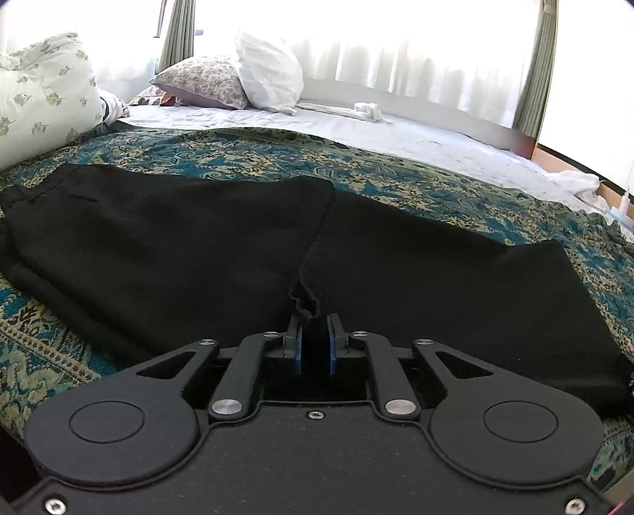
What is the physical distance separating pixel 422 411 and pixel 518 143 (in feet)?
6.46

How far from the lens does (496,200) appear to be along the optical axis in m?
0.49

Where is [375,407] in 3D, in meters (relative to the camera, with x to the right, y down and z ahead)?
(0.014, 0.037, 0.061)

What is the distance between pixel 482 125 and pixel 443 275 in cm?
170.9

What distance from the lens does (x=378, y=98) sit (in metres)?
1.48

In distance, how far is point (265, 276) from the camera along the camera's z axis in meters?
0.19

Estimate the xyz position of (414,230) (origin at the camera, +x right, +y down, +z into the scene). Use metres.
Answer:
(0.089, -0.017, 0.256)

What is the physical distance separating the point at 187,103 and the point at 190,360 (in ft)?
3.92

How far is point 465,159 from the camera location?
0.79 meters

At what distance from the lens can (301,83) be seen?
1.27m

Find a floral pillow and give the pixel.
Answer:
(44, 91)

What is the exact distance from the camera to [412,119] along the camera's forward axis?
1517 mm

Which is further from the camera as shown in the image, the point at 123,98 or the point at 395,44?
the point at 395,44

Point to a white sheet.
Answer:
(357, 127)

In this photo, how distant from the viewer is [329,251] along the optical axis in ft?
0.72

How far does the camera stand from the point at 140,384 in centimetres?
6.1

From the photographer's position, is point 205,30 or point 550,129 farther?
point 205,30

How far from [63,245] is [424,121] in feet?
5.70

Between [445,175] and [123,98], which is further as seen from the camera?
[123,98]
